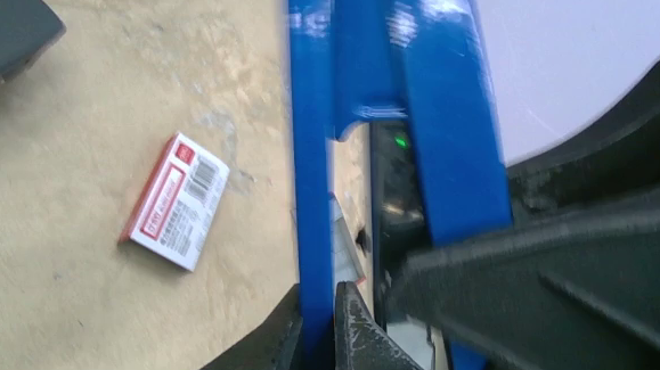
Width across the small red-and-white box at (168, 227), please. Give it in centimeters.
3.8 cm
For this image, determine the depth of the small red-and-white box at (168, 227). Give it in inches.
9.7 in
